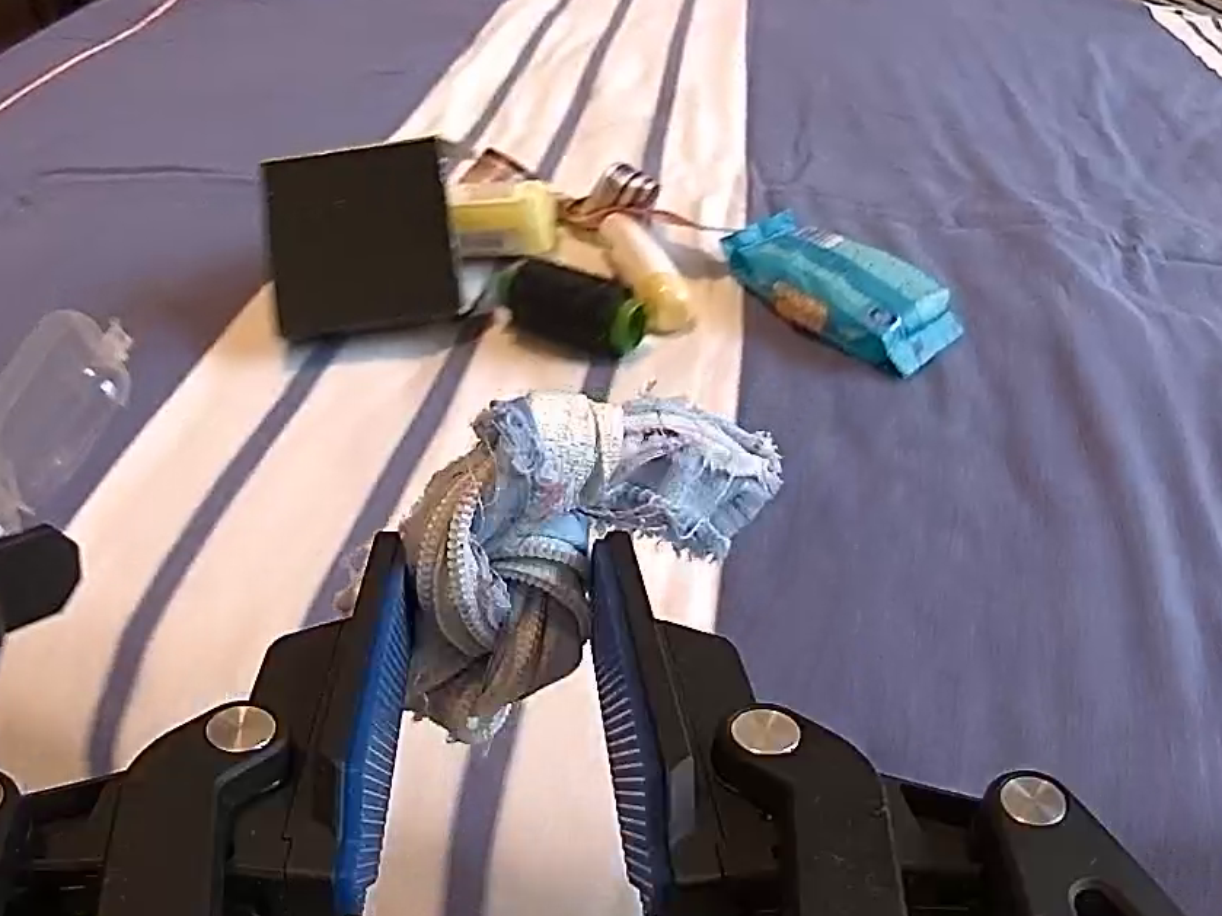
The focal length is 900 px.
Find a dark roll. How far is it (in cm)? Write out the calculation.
Location: (568, 303)
Edges: (498, 291), (646, 330)
Size in the image = √((646 - 498)² + (330 - 291)²) = 153 px
Actual size ≈ 5.5 cm
Depth = focal length · actual size / size in the image = 900 · 5.5 / 153 = 32.4 cm
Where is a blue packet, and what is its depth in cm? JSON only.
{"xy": [844, 291], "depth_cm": 29.9}
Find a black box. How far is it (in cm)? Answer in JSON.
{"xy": [359, 241], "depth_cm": 32.7}
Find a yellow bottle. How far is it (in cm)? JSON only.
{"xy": [501, 220], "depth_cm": 36.1}
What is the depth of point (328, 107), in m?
0.551
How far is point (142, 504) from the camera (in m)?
0.272
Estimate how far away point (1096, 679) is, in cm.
17.9
